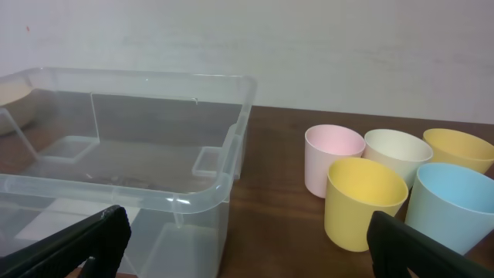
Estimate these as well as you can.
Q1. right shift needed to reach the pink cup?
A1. yes

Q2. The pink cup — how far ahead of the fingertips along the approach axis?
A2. About 0.247 m, forward only.

